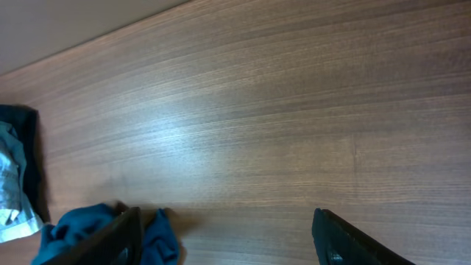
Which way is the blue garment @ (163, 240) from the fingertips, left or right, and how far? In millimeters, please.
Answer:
That's 133 millimetres to the left.
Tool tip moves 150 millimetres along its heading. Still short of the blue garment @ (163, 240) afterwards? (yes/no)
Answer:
yes
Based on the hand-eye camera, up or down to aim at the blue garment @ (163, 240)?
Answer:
Go down.
